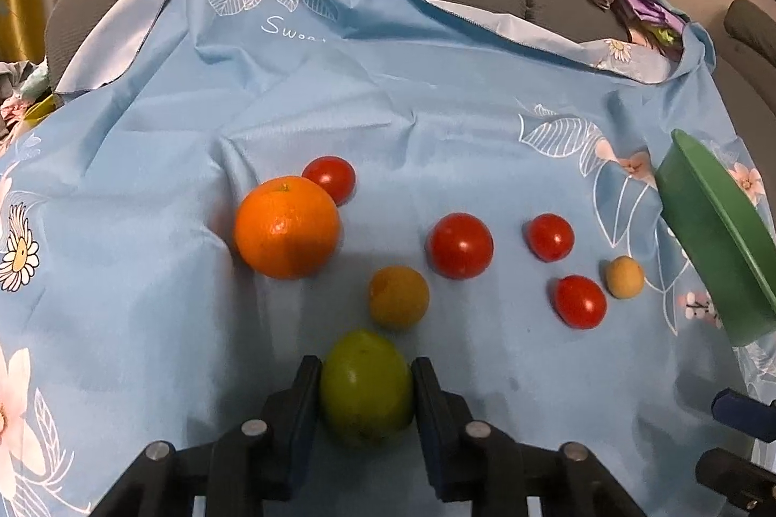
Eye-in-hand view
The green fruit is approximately 2.9 cm in width.
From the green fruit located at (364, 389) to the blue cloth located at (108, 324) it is 12.1 cm.
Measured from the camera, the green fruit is 9.5 cm away.
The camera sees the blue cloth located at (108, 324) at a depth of 11.5 cm.
